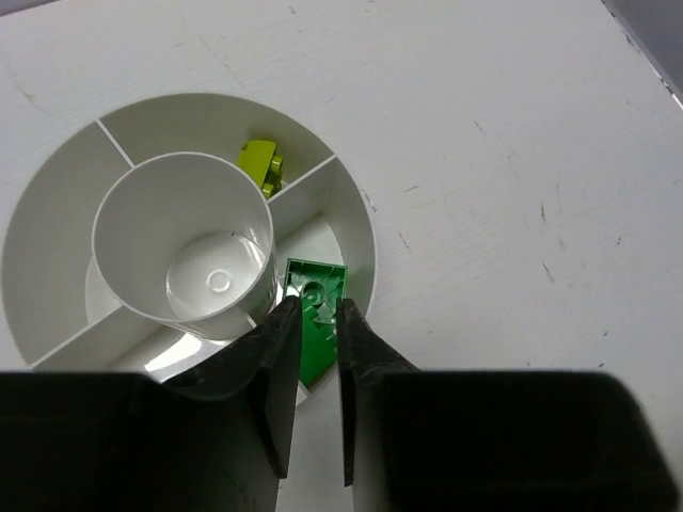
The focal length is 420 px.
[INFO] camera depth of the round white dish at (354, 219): 20.7 cm
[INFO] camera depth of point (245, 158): 20.4 cm
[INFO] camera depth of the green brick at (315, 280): 21.8 cm
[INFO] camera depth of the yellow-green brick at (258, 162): 20.0 cm
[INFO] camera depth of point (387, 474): 3.3 cm
